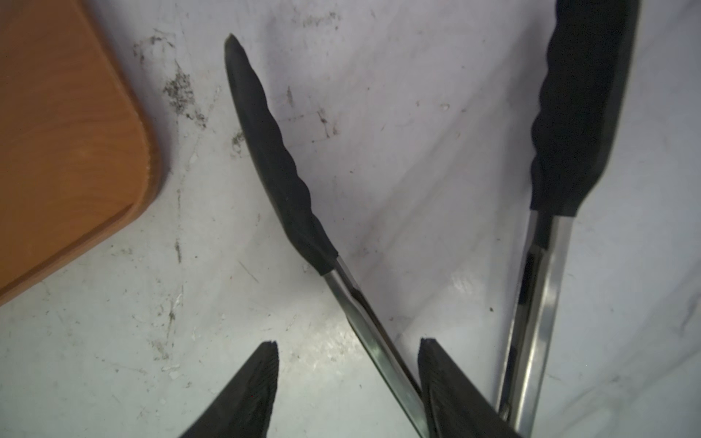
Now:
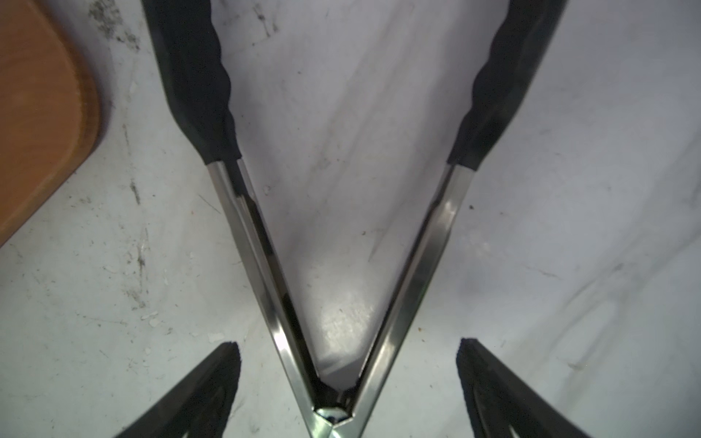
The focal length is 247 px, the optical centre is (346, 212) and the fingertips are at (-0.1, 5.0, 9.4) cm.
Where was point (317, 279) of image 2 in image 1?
[342, 355]
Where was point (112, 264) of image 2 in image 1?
[142, 314]
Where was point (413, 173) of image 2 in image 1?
[443, 273]
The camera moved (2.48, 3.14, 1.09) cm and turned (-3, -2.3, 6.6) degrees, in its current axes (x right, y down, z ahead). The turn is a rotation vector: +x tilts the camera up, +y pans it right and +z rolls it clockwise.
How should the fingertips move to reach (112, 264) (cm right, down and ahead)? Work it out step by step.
Same point in image 1: (142, 314)
Lens distortion: small
Corrected for the turn = (142, 314) rotated by (3, 2.3, -6.6) degrees = (174, 317)
Parallax in x = 174 - 112 = 62 px
Pixels from centre = 174 - 346 = -172 px
Depth = (focal length * move right - pixels from centre * move ahead) / parallax = (247 * 2.48 - (-172) * 1.09) / 62 = (612.56 - (-187.48)) / 62 = 800.04 / 62 = 12.9 cm
Right of the camera = (x - centre x) * depth / focal length = (112 - 346) * 12.9 / 247 = -12.2 cm
Down from the camera = (y - centre y) * depth / focal length = (264 - 212) * 12.9 / 247 = 2.7 cm
From the fingertips = (right, down, depth) - fingertips = (-12.2, 2.7, 12.9) - (-0.1, 5.0, 9.4) = (-12.1, -2.3, 3.5) cm
Would the fingertips close on that exact spot? no
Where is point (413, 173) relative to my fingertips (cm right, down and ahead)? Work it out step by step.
Same point in image 1: (443, 273)
Lens distortion: small, but non-square pixels can throw off triangulation
Estimated depth ≈ 10.8 cm
Right of the camera = (x - centre x) * depth / focal length = (413 - 346) * 10.8 / 247 = 2.9 cm
Down from the camera = (y - centre y) * depth / focal length = (173 - 212) * 10.8 / 247 = -1.7 cm
From the fingertips = (right, down, depth) - fingertips = (2.9, -1.7, 10.8) - (-0.1, 5.0, 9.4) = (3.0, -6.7, 1.4) cm
Would the fingertips close on that exact spot? no
